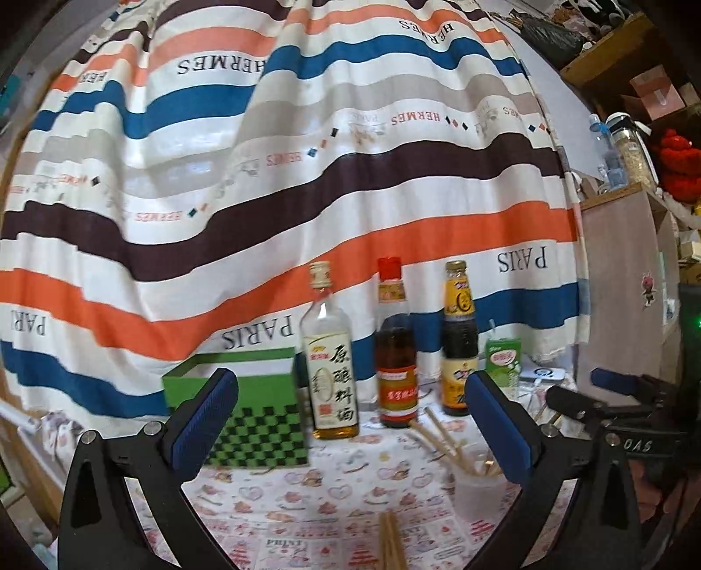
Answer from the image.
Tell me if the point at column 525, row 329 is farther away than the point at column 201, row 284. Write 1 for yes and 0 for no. 1
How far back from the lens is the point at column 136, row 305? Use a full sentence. The point at column 136, row 305 has a depth from the camera of 30.2 centimetres.
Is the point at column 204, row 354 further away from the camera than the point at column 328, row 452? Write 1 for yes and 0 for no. 1
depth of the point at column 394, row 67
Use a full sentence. The camera depth at the point at column 394, row 67 is 35.2 centimetres.
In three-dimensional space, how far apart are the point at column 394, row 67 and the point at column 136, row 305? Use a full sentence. Measured point to point, the point at column 394, row 67 and the point at column 136, row 305 are 57.8 centimetres apart.
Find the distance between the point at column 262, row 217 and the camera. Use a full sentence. The point at column 262, row 217 lies at roughly 35.1 centimetres from the camera.
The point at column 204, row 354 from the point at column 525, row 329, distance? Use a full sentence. distance from the point at column 204, row 354 to the point at column 525, row 329 is roughly 54.4 centimetres
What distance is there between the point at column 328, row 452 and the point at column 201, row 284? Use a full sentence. The 3D distance between the point at column 328, row 452 and the point at column 201, row 284 comes to 28.5 centimetres.
